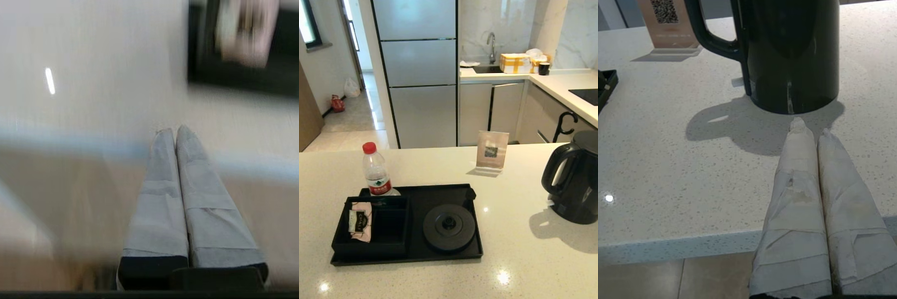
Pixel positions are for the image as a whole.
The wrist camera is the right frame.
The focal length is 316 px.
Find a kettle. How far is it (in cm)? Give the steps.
Location: (792, 50)
Edge pixels: (707, 50), (839, 50)
Apparent size = 839 - 707 = 132 px
Real size ≈ 17.3 cm
Distance = focal length × real size / apparent size = 316 × 17.3 / 132 = 41.4 cm
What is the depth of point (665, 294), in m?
1.14
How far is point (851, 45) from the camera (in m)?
0.58
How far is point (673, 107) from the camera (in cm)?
48.1
